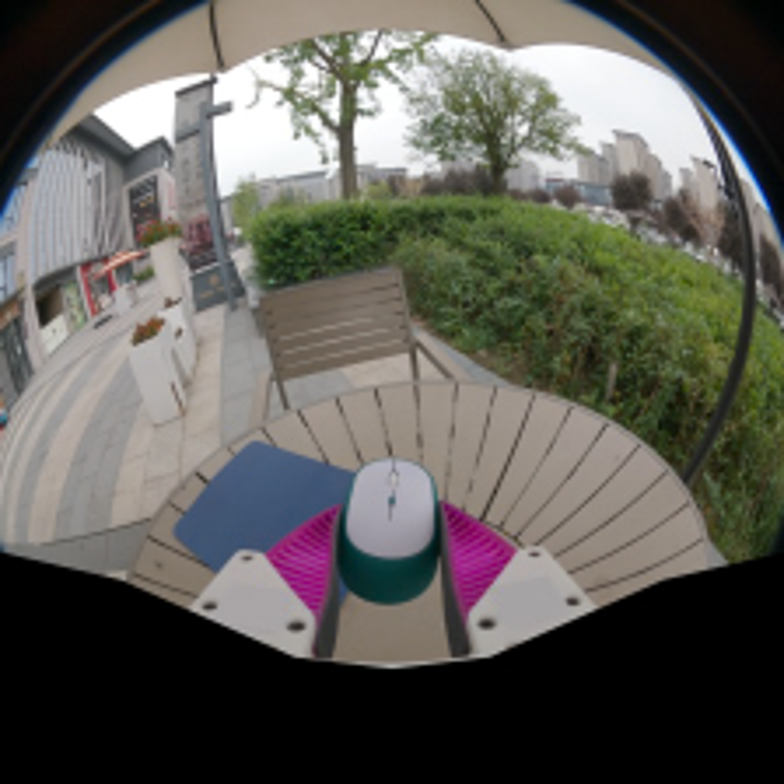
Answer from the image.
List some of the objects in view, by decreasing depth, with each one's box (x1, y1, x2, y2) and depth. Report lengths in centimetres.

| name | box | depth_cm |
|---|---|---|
| white planter | [150, 238, 186, 301] | 329.0 |
| white planter | [158, 301, 196, 382] | 224.5 |
| white planter | [130, 322, 186, 424] | 155.3 |
| brown slatted chair | [259, 266, 469, 410] | 93.2 |
| blue mouse pad | [175, 441, 354, 570] | 35.6 |

